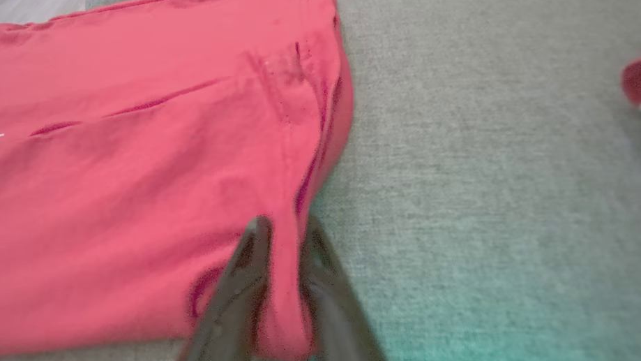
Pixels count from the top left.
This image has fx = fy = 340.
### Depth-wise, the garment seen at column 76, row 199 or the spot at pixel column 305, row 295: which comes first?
The spot at pixel column 305, row 295, by the look of it.

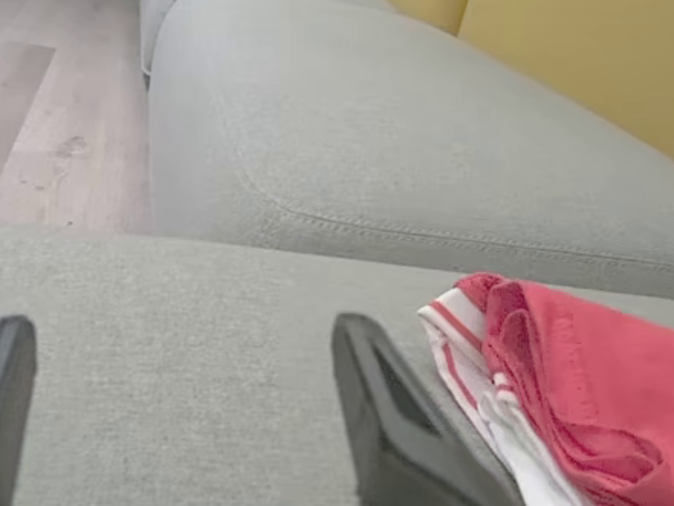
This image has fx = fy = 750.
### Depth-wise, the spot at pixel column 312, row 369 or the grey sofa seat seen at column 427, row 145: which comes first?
The spot at pixel column 312, row 369, by the look of it.

